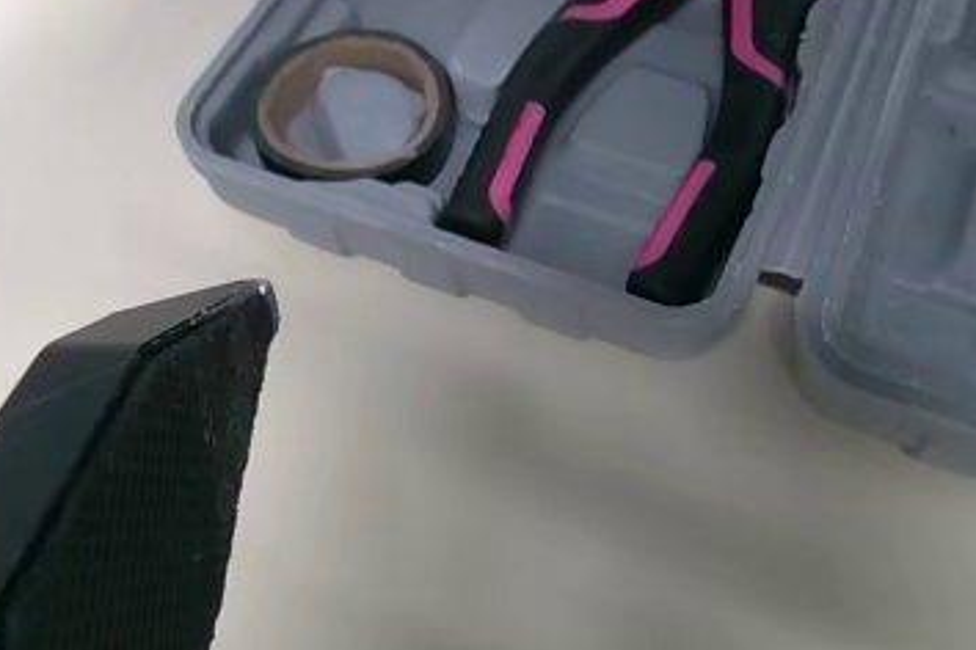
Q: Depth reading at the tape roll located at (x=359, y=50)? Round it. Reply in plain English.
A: The image puts the tape roll located at (x=359, y=50) at a depth of 24 cm.
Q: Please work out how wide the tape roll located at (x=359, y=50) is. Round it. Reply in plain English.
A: The estimated width of the tape roll located at (x=359, y=50) is 4 cm.
